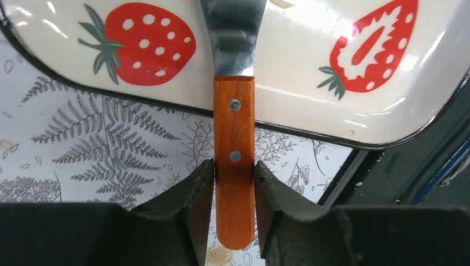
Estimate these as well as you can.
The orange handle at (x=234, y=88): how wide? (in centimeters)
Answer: That'd be about 2.2 cm.
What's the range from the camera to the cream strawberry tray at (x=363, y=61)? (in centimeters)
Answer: It's roughly 15.0 cm from the lens.
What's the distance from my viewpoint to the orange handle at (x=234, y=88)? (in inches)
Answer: 5.1 in or so.
